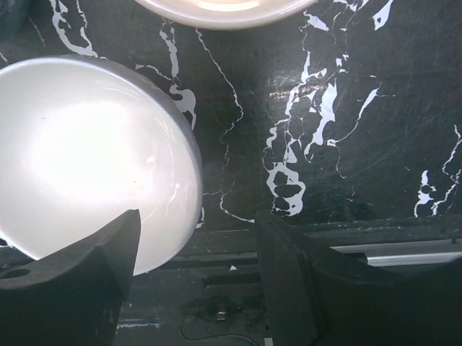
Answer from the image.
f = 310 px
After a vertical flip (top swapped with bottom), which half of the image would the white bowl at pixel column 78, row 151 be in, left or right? left
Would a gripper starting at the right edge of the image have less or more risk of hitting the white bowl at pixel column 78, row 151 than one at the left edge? less
